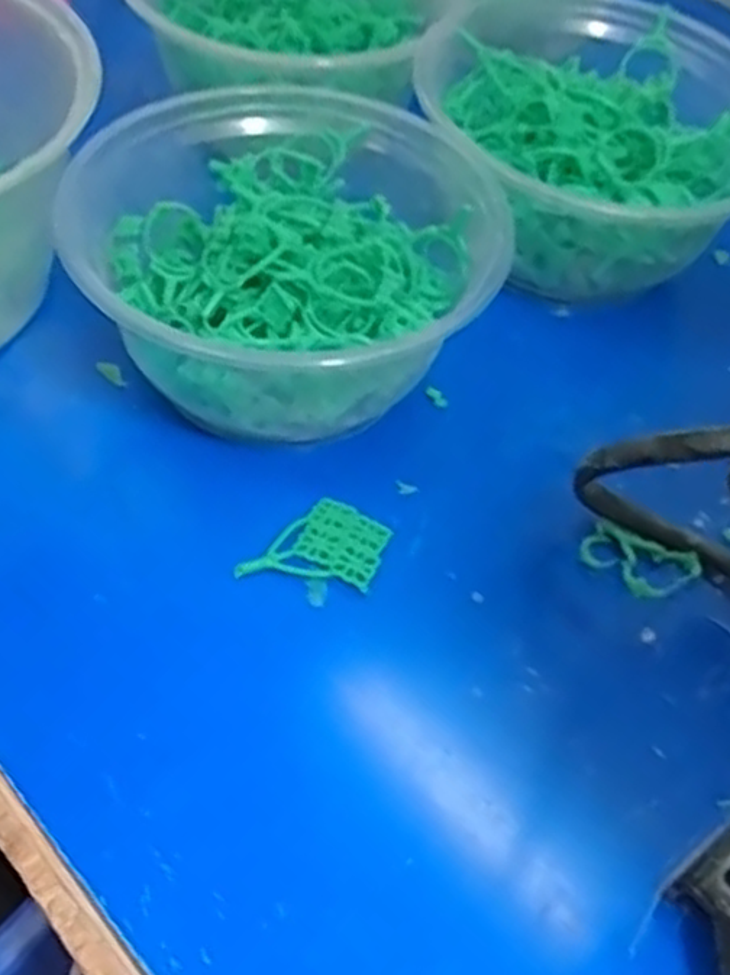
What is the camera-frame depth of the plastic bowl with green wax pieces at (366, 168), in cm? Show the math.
Edges: (56, 249), (512, 249)
Real size across the view ~ 15.2 cm
Apparent size = 512 - 56 = 456 px
Focal length ~ 960 px
Distance from the camera = focal length * real size / apparent size = 960 * 15.2 / 456 = 32.0 cm
